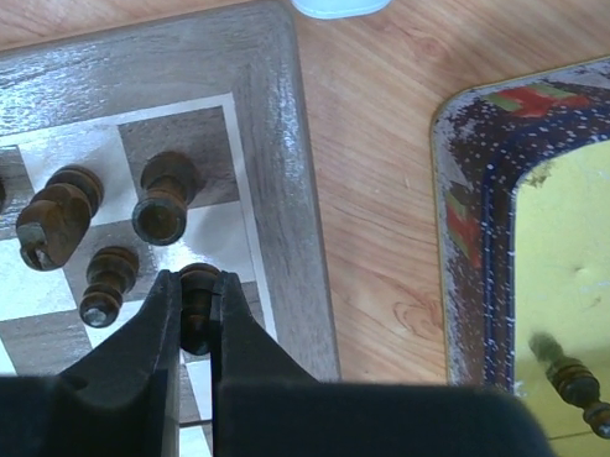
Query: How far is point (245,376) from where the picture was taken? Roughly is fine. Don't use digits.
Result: Eight centimetres.
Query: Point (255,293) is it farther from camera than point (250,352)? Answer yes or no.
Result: Yes.
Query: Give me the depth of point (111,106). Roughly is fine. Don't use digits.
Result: Fourteen centimetres.
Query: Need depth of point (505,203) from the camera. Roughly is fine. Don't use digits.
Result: Fourteen centimetres.
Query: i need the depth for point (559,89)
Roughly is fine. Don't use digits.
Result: Sixteen centimetres.
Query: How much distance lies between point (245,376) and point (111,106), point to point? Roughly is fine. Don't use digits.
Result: Ten centimetres.
